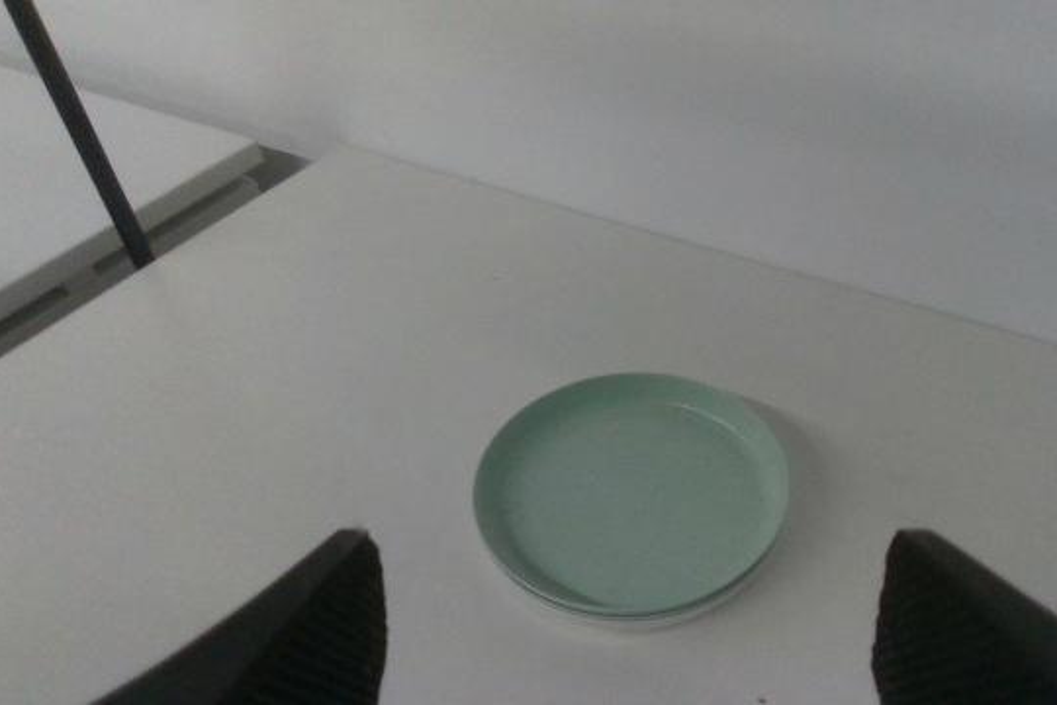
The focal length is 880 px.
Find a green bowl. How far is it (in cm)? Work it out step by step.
Location: (629, 496)
Opposite edges: (474, 495), (789, 495)
Span in pixels = 789 − 474 = 315 px
Physical span ≈ 18.7 cm
Distance = focal length × physical span / span in pixels = 880 × 18.7 / 315 = 52.2 cm
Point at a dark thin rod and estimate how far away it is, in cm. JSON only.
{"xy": [81, 136], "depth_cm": 72.0}
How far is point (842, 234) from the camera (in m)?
0.668
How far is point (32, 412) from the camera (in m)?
0.668
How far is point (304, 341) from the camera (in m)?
0.693
